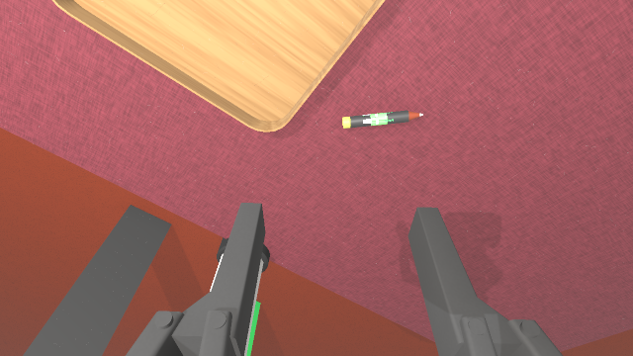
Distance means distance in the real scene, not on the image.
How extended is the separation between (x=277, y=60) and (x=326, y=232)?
0.288m

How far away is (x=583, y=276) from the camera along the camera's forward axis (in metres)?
0.576

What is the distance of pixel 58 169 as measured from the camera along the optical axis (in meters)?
1.299

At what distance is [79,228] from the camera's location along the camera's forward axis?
1.522 meters

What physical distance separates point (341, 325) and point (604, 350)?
165.4 cm

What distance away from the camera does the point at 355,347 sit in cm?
215.3

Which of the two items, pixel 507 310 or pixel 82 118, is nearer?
pixel 82 118

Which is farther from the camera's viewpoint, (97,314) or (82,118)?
(97,314)

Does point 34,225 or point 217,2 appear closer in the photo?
point 217,2

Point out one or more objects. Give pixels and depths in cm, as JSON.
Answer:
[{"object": "marker", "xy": [379, 119], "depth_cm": 38.6}]

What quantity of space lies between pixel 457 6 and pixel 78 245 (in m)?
1.902

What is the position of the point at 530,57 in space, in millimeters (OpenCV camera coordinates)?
(229, -128, 347)

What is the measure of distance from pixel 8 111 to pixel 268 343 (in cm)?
212.5

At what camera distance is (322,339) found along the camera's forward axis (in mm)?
2104

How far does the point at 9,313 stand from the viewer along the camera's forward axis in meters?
2.076

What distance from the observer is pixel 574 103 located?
0.377 m

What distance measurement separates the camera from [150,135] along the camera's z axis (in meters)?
0.431

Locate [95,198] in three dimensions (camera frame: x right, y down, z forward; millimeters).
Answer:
(-946, 87, 1391)
